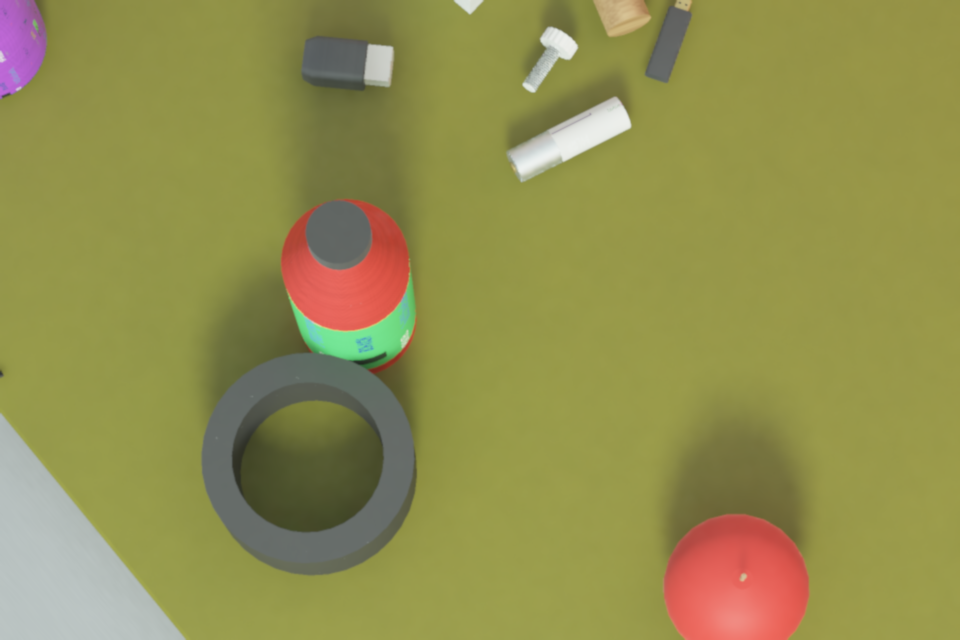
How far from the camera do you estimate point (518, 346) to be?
55.34 inches

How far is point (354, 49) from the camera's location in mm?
1421

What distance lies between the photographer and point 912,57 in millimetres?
1439

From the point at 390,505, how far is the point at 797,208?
273 millimetres

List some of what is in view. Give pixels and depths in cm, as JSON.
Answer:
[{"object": "battery", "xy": [568, 139], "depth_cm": 141.1}, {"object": "bottle", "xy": [350, 283], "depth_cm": 125.8}]

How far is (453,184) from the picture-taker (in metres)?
1.425

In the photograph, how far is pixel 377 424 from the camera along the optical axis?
134.8 cm

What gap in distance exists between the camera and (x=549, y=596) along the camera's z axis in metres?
1.377

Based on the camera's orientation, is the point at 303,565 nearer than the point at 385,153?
Yes

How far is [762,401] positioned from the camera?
55.05 inches

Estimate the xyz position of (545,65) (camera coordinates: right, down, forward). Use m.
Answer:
(0.035, -0.135, 1.426)

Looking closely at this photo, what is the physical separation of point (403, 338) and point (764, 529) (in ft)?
0.680

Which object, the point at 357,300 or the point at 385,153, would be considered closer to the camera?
the point at 357,300

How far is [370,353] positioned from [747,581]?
0.721 feet

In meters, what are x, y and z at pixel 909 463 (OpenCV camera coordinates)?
(0.222, 0.074, 1.391)

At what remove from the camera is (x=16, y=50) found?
54.68 inches

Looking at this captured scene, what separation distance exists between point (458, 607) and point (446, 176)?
0.228 m

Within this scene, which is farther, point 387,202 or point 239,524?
point 387,202
